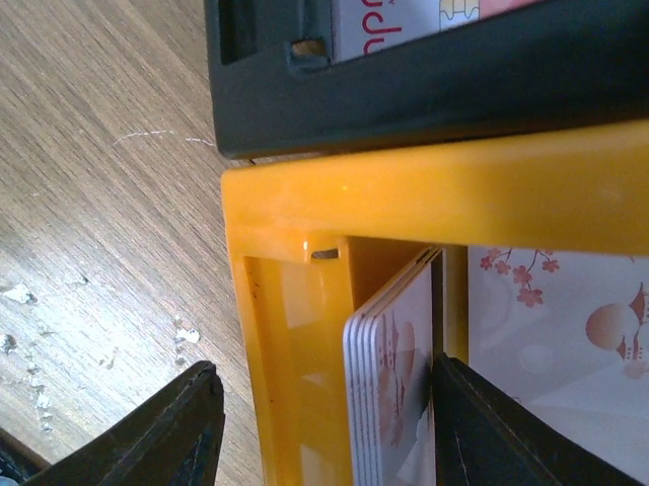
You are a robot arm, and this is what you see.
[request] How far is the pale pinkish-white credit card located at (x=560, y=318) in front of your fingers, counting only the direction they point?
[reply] Approximately 0.011 m.
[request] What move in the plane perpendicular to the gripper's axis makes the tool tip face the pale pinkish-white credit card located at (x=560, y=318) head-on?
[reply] That's 0.060 m to the right and 0.010 m up.
